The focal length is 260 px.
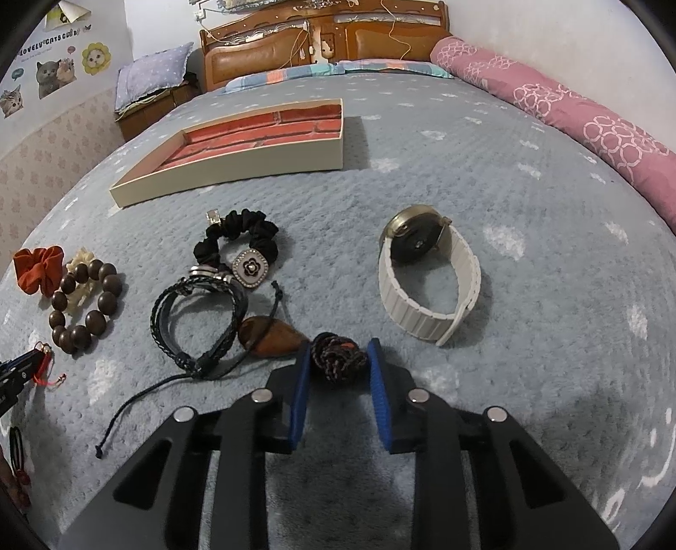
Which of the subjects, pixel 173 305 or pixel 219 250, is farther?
pixel 219 250

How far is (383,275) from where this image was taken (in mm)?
134

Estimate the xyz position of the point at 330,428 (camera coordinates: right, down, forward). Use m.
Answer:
(-0.003, 0.065, 0.099)

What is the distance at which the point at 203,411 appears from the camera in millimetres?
105

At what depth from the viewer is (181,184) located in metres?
0.263

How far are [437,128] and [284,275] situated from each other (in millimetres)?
348

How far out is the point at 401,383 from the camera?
8.3cm

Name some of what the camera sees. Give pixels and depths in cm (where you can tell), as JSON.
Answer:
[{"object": "white-strapped watch", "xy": [393, 296], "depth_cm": 12.2}, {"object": "brown wooden teardrop pendant", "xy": [269, 334], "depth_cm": 12.9}, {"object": "dark braided knot", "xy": [338, 361], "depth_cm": 11.0}, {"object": "black scrunchie", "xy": [256, 235], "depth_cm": 17.1}, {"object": "pink bolster", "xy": [572, 112]}]

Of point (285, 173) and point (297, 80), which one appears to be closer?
point (285, 173)

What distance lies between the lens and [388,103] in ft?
1.612

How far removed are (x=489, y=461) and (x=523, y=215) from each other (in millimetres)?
213

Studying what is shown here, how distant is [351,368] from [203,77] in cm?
219.3

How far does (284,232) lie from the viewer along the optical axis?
7.67 inches

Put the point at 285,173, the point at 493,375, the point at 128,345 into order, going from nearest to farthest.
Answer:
1. the point at 493,375
2. the point at 128,345
3. the point at 285,173

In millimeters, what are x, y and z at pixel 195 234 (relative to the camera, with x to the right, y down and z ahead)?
(-125, -36, 205)

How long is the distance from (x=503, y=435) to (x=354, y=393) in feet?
0.230

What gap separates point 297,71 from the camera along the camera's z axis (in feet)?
3.593

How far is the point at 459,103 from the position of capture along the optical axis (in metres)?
0.516
